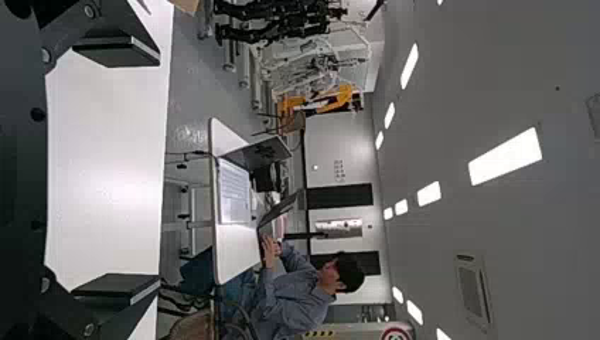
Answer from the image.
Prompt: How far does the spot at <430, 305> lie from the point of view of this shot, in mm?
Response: 5095 millimetres.

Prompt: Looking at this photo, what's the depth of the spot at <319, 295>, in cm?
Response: 169.8 centimetres.

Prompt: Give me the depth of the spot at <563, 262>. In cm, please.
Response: 209.2 centimetres.

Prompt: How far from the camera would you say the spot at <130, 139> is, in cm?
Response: 48.0 centimetres.

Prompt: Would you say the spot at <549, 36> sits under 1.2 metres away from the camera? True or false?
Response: False.

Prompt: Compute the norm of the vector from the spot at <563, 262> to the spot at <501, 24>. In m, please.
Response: 2.024 metres.

